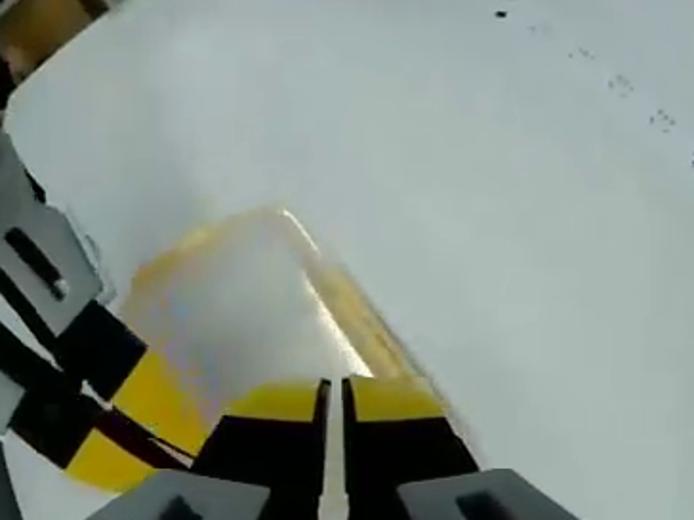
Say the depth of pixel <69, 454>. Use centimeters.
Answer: Maybe 9.7 cm.
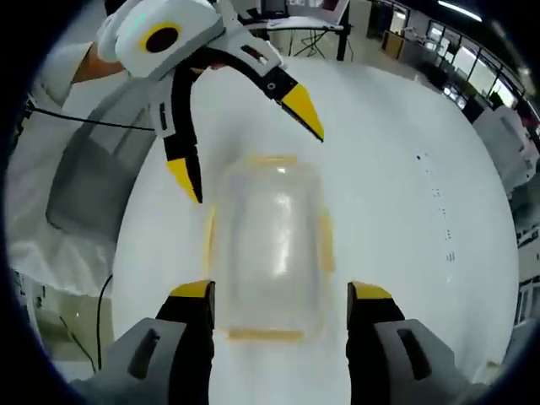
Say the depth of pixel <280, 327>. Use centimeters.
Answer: Maybe 17.7 cm.
